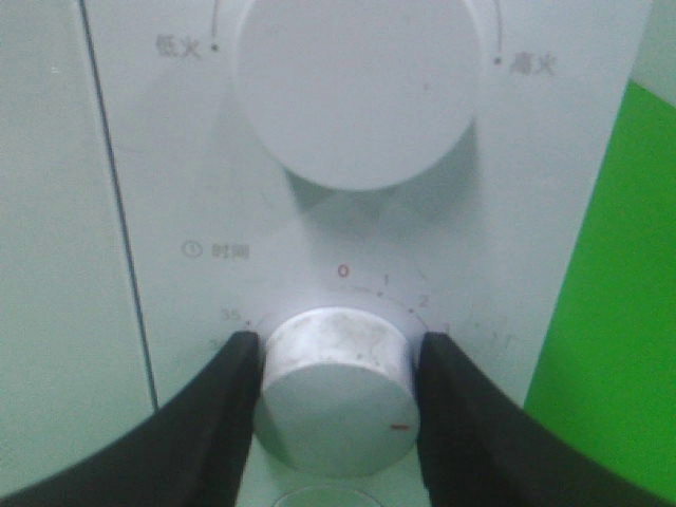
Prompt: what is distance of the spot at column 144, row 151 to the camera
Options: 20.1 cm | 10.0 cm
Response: 10.0 cm

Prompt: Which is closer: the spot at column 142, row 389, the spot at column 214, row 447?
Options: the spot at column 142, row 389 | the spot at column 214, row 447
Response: the spot at column 214, row 447

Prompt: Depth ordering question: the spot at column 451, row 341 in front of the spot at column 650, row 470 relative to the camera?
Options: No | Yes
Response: Yes

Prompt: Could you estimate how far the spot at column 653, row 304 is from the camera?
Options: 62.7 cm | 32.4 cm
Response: 32.4 cm

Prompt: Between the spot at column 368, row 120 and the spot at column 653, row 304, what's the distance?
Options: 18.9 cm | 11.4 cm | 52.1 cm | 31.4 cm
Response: 31.4 cm

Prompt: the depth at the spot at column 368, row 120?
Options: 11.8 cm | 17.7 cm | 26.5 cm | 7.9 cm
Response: 7.9 cm

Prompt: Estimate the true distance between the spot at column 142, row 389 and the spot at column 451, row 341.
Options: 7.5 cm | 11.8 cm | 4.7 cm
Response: 7.5 cm

